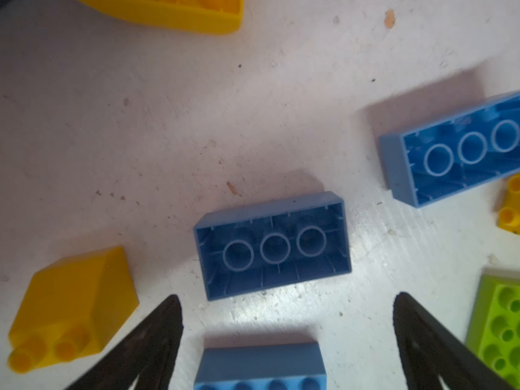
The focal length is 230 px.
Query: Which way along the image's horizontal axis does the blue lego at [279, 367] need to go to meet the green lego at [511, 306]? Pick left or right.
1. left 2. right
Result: 2
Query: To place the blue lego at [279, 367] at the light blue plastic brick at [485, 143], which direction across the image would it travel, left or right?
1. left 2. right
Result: 2
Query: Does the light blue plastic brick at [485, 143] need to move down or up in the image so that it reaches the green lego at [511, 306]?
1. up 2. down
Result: 2
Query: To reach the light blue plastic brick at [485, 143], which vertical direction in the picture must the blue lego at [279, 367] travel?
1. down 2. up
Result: 2
